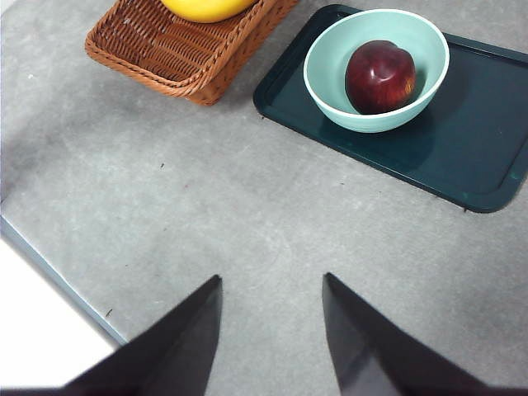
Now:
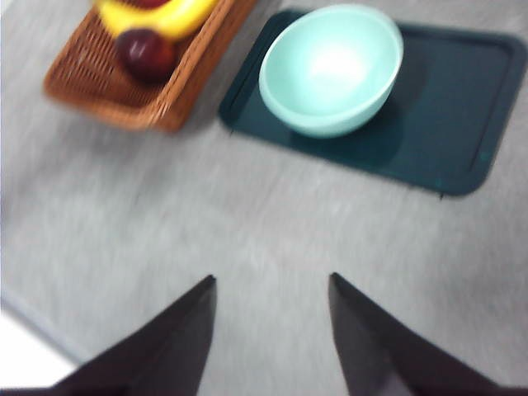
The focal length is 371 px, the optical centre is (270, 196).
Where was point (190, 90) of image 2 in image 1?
[231, 68]
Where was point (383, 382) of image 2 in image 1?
on the gripper
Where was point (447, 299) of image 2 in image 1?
[456, 308]
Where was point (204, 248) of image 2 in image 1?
[221, 223]
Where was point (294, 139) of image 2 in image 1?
[326, 132]
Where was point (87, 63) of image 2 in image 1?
[131, 27]
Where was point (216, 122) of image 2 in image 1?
[250, 103]
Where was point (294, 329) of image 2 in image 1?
[300, 314]
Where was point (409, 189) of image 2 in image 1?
[435, 197]
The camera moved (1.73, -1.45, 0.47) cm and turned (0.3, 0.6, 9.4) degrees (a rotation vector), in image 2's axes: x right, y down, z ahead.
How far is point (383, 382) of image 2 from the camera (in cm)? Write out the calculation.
Match in image 1: it moves with the camera, so can't triangulate
Depth ≈ 7.8 cm
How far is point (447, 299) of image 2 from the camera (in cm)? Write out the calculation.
Match in image 1: (456, 308)
Lens distortion: small
Corrected for the turn = (456, 308) rotated by (-0.3, -0.6, -9.4) degrees = (467, 278)
Disparity in y = 278 − 299 = -21 px
Pixels from centre = 278 − 196 = 82 px
Depth = (focal length × move down − pixels from centre × move ahead) ÷ disparity = (371 × (-1.45) − 82 × 0.47) ÷ (-21) = (-537.95 − 38.54) ÷ (-21) = -576.49 ÷ (-21) = 27.5 cm
